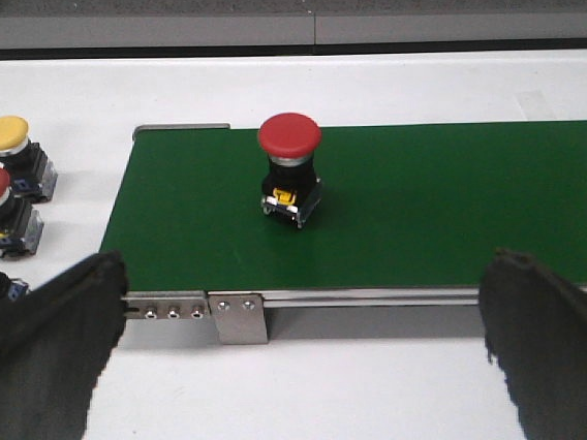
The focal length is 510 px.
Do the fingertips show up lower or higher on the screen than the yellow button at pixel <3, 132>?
In the shot, the fingertips appear lower than the yellow button at pixel <3, 132>.

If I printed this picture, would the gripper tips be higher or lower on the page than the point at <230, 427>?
The gripper tips are higher in the picture.

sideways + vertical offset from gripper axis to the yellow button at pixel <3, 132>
The in-plane displacement from the gripper axis to the yellow button at pixel <3, 132> amounts to 23.5 cm to the left and 4.2 cm down.

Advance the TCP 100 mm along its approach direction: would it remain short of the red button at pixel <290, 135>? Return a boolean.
true

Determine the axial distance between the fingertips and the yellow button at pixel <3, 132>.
The yellow button at pixel <3, 132> is 29.7 cm ahead.

